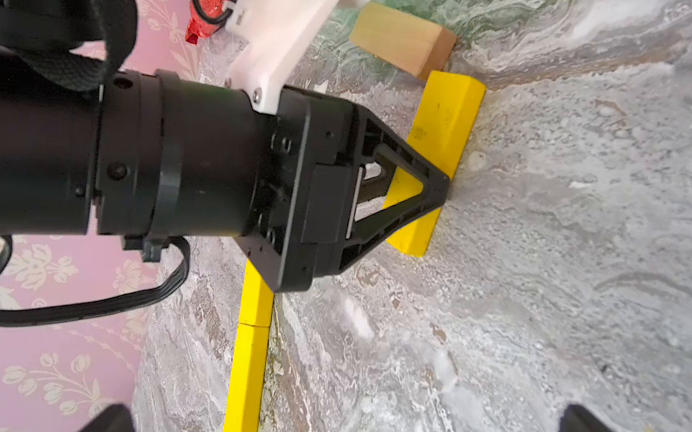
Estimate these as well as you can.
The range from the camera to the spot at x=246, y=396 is 0.337m.
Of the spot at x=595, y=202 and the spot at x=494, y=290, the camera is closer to the spot at x=595, y=202.
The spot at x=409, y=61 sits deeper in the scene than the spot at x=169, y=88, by 0.102m.
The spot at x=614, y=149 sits 0.169m from the camera.
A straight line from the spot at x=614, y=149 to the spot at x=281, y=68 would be 0.131m long.
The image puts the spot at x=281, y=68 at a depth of 0.155m.
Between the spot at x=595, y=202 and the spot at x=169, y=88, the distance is 0.165m.
